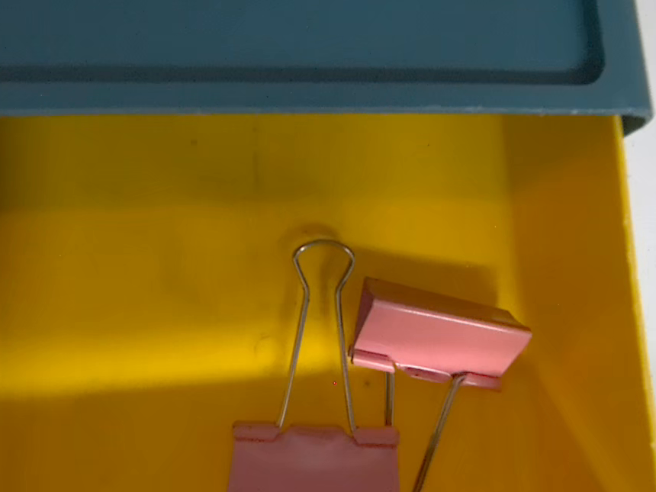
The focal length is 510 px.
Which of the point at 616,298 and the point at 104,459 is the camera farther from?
point at 104,459
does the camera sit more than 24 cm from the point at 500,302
nope
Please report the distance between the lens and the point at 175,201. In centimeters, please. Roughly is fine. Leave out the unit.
17
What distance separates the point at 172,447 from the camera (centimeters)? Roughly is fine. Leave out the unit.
16
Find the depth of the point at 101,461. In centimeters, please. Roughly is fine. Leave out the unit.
16
